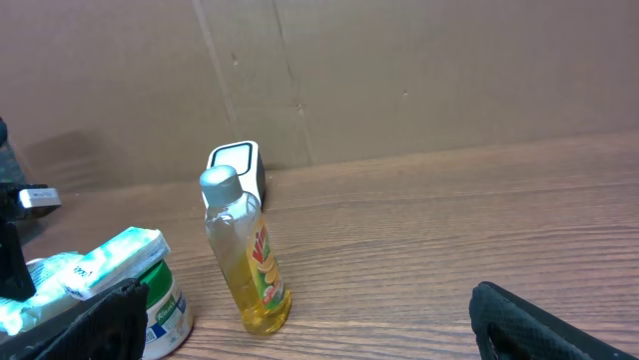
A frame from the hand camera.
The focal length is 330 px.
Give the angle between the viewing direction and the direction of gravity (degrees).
64
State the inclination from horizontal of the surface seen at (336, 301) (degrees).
0
